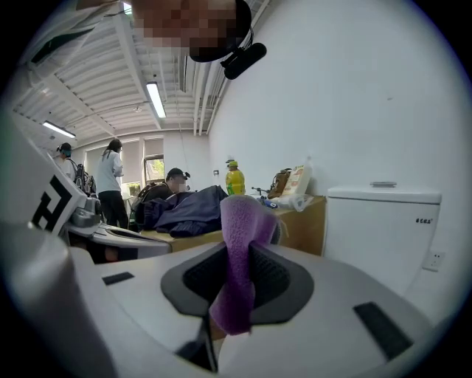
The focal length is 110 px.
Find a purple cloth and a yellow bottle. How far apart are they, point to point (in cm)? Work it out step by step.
Purple cloth: at (246, 221), depth ≈ 10.3 cm
Yellow bottle: at (234, 177), depth ≈ 37.2 cm
Gap in the image plane ≈ 7.0 cm
Depth gap = 37.2 - 10.3 = 26.9 cm
Distance = √(gap in the image plane² + depth gap²) = √(7.0² + 26.9²) = 27.8 cm
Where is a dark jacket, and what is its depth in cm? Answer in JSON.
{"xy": [187, 214], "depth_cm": 30.0}
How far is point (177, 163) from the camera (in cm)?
309.6
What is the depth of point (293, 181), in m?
0.53
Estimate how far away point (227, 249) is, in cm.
9.7
